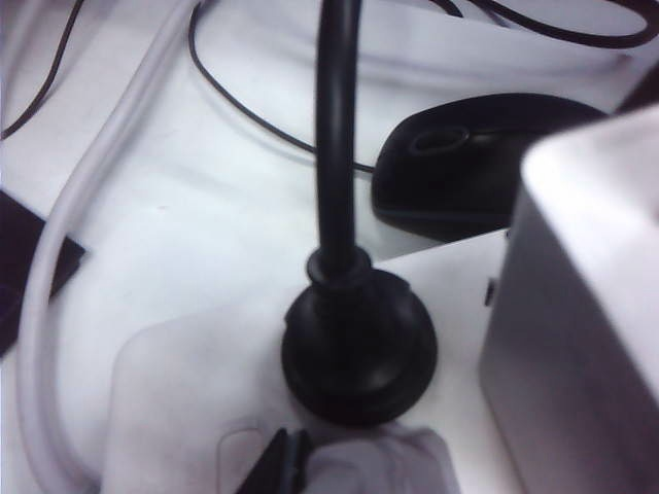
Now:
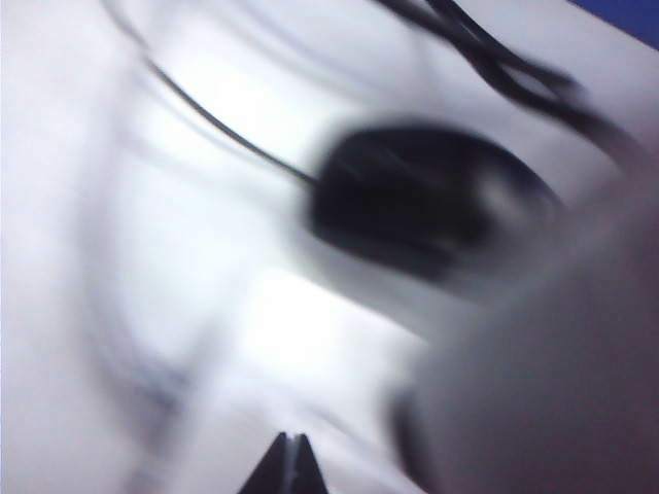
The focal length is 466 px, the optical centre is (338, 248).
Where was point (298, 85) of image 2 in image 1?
hidden
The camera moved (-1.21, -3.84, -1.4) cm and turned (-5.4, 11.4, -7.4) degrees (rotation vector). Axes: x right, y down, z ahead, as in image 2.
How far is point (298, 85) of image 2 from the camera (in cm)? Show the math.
Same point in image 1: hidden, so can't triangulate
Estimated depth ≈ 22.1 cm
